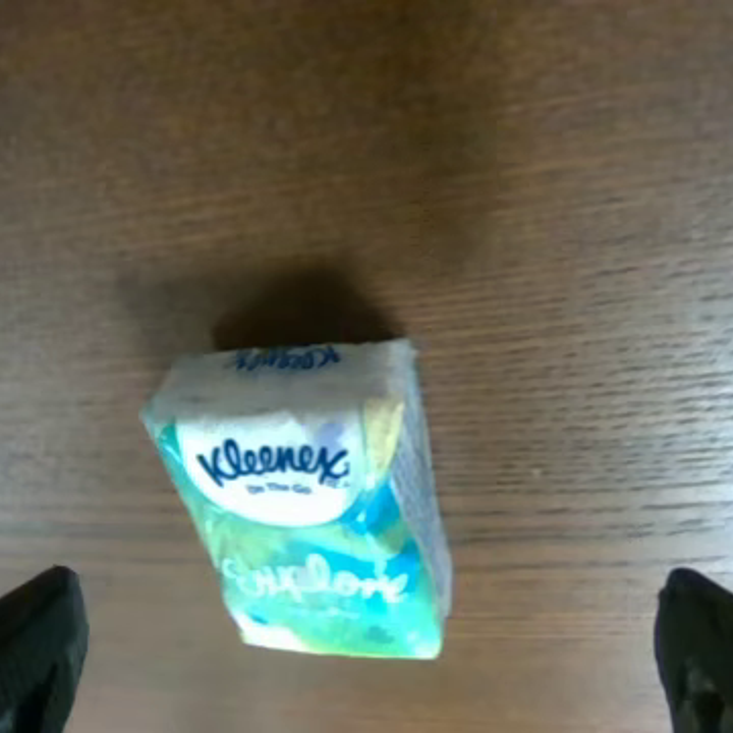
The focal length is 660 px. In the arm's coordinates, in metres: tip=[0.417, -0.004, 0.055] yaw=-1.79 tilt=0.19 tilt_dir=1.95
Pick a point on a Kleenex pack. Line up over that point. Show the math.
Kleenex pack: pixel (288, 426)
Where the gripper would land: (381, 498)
Offset right in the image ≈ -0.017 m
Offset up in the image ≈ 0.011 m
Image right, in the arm's axes = (cos(yaw), sin(yaw)) = (cos(-1.79), sin(-1.79)) = (-0.217, -0.976)
Image up, in the arm's axes = (-sin(yaw), cos(yaw)) = (0.976, -0.217)
Move = offset right * image right + offset up * image up = -0.017 * (-0.217, -0.976) + 0.011 * (0.976, -0.217) = (0.014, 0.014) m
Target = tip + move = (0.417, -0.004) + (0.014, 0.014) = (0.431, 0.010) m
Distance to move = sqrt(0.014^2 + 0.014^2) = 0.01980 m
Lined up before the move (within 0.02 m)? 0.01980 < 0.02, so yes
